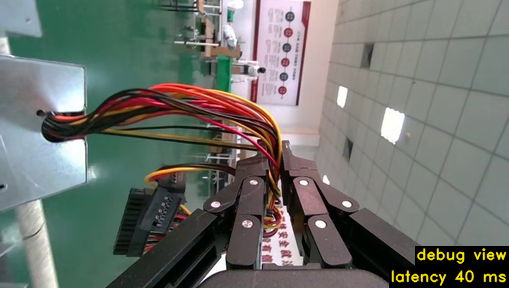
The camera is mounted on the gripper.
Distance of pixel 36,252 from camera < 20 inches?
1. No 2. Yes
2.
